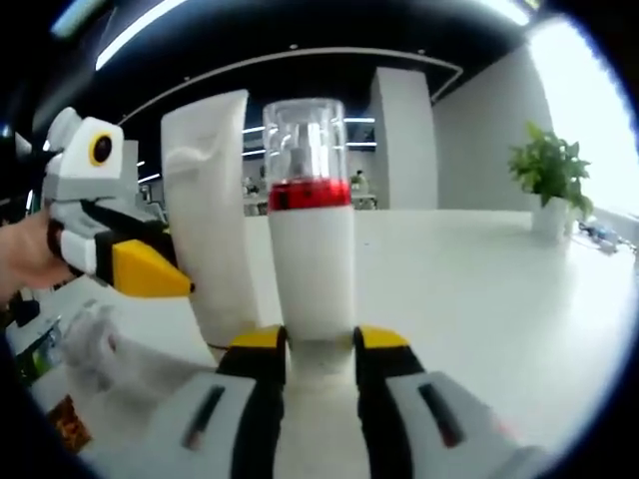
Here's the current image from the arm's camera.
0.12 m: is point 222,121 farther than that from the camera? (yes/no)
no

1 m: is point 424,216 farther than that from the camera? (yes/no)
no

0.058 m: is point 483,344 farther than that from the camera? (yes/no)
yes

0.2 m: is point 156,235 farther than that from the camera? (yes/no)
no

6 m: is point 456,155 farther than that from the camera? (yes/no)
no

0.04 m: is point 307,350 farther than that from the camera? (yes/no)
yes

